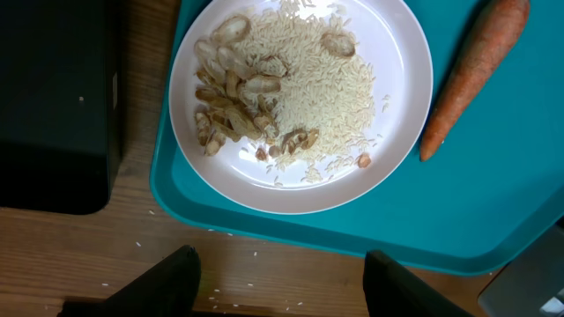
1. If the aim is to nudge the carrot located at column 500, row 23 so it ends up nearer the brown crumb located at column 365, row 161, should the gripper contact the carrot located at column 500, row 23 on its right or left side from the camera's perspective?
[a] left
[b] right
b
2. If the robot finishes with the brown crumb located at column 365, row 161 and moves on to the carrot located at column 500, row 23, is its sideways motion in the image to the right or left?
[a] left
[b] right
b
3. Ranked by vertical place in the image, with rank 1 nearest the top edge, which of the carrot located at column 500, row 23 or the brown crumb located at column 365, row 161 has the lower-numbered rank?
[a] the brown crumb
[b] the carrot
b
4. When adding a border on one side to centre the white plate located at column 384, row 25, which side gets the border, right or left?
[a] right
[b] left
a
5. If this photo were rotated 180 degrees, which side would the white plate located at column 384, row 25 be on, left or right?
[a] right
[b] left
b
